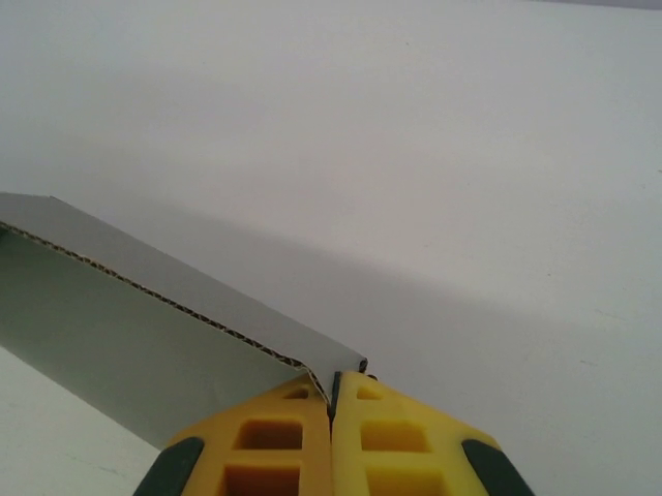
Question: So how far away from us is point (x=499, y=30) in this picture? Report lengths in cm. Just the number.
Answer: 39.5

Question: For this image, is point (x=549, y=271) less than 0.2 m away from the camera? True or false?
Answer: False

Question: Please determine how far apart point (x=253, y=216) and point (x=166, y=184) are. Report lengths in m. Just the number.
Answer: 0.079

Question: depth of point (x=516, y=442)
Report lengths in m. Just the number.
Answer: 0.190

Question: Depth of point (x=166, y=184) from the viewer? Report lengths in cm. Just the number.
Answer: 30.2

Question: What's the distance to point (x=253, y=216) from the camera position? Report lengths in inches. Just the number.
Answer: 11.0

